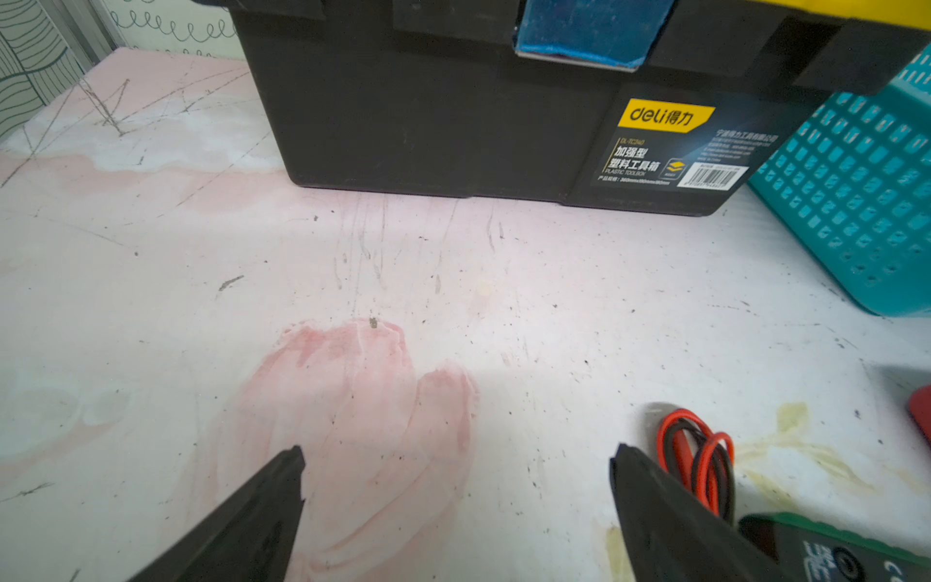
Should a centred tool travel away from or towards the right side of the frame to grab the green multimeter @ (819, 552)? towards
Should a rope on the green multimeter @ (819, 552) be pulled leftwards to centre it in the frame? yes
